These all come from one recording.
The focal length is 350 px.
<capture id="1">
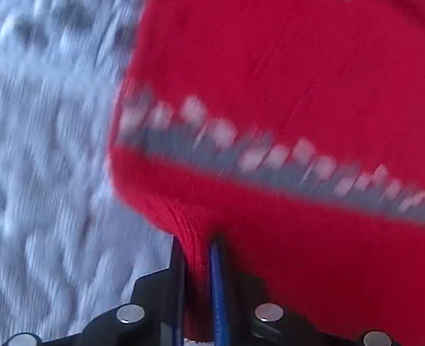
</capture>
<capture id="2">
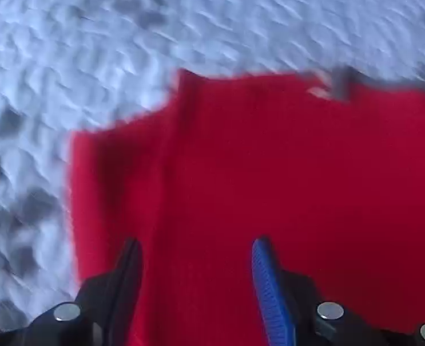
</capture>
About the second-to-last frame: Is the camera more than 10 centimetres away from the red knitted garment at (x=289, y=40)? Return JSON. {"result": true}
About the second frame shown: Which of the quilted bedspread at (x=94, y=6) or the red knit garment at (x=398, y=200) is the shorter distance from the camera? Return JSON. {"result": "red knit garment"}
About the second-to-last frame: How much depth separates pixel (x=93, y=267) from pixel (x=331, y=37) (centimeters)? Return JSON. {"result_cm": 13.0}
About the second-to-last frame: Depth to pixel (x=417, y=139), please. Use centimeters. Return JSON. {"result_cm": 29.9}
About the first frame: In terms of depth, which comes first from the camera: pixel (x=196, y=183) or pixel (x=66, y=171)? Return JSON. {"result": "pixel (x=66, y=171)"}
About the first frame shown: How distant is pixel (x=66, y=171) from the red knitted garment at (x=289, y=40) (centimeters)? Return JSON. {"result_cm": 19.0}
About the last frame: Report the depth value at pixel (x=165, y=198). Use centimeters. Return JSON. {"result_cm": 17.9}
